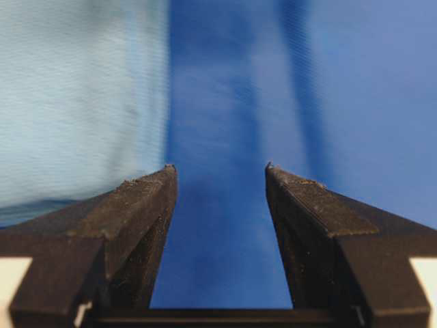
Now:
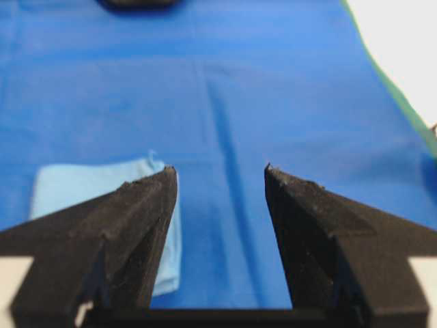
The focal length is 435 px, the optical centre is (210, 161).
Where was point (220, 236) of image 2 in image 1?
[262, 117]
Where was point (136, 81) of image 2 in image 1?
out of view
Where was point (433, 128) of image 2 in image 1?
out of view
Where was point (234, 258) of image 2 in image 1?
[291, 166]
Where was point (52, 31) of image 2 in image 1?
out of view
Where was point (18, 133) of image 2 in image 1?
out of view
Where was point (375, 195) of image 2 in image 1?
out of view
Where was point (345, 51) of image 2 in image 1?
out of view
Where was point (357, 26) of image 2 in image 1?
out of view
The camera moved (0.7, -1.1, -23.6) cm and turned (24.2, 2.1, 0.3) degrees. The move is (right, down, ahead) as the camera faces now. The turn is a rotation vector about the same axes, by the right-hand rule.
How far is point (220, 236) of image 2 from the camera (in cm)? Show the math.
Same point in image 1: (262, 117)
Lens distortion: small
With the camera's turn undone = (262, 117) rotated by (-24.2, -2.1, -0.3) degrees = (248, 305)
Parallax in y = 305 - 236 = 69 px
Pixels from centre = 305 - 161 = 144 px
Depth = (focal length * move down - pixels from centre * move ahead) / parallax = (435 * (-1.1) - 144 * (-23.6)) / 69 = (-478.5 - (-3398.4)) / 69 = 2919.9 / 69 = 42.3 cm
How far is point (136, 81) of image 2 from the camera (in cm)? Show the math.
Same point in image 1: out of view, so can't triangulate
Estimated depth ~ 55.2 cm
